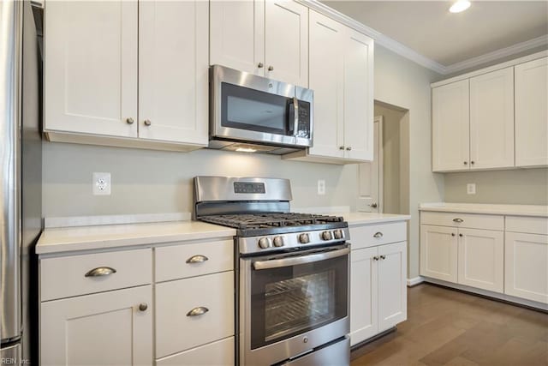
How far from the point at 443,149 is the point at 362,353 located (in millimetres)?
2721

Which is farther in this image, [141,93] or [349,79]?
[349,79]

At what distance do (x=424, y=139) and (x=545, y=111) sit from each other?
3.72 feet

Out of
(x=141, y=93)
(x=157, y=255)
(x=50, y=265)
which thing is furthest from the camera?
(x=141, y=93)

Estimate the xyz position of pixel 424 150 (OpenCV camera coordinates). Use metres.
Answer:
(1.86, -0.40, 3.78)

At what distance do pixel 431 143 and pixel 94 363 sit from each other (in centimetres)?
398

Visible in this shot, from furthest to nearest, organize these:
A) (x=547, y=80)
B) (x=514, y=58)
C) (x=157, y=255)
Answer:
(x=514, y=58) → (x=547, y=80) → (x=157, y=255)

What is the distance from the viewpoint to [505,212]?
9.80 ft

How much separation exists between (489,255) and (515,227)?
0.38m

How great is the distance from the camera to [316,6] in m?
2.19

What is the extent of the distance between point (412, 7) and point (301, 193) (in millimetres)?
1887

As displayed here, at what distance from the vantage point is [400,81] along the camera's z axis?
348 cm

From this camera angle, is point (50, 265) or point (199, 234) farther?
point (199, 234)

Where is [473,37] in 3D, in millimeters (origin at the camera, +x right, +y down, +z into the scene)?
(2070, -1507, 3166)

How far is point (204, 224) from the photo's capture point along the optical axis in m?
1.74

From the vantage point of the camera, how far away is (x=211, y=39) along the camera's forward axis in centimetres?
174

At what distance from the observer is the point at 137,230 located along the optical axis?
57.0 inches

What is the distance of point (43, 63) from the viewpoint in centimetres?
136

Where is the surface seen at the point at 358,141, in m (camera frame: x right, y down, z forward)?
(0.69, -0.33, 2.48)

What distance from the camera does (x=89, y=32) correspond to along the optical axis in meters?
1.41

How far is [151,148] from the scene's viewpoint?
182 centimetres

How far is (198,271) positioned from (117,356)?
0.43m

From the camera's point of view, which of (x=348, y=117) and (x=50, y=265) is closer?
(x=50, y=265)
